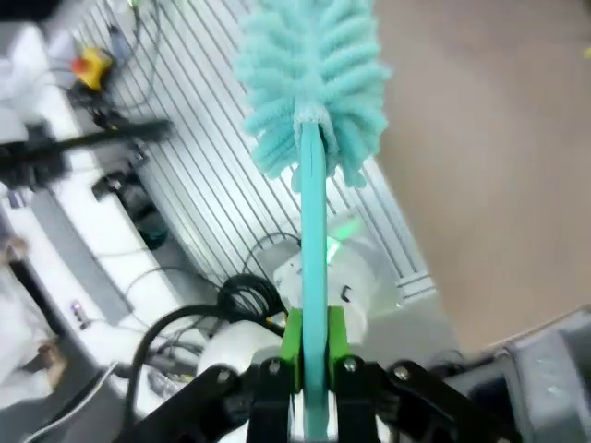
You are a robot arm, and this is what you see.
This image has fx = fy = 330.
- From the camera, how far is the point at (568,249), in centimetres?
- 38.2 centimetres.
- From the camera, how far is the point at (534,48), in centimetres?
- 30.7 centimetres.
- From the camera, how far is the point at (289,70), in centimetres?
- 11.4 centimetres.
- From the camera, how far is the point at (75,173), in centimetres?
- 66.0 centimetres.
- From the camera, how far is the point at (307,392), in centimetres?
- 11.5 centimetres.
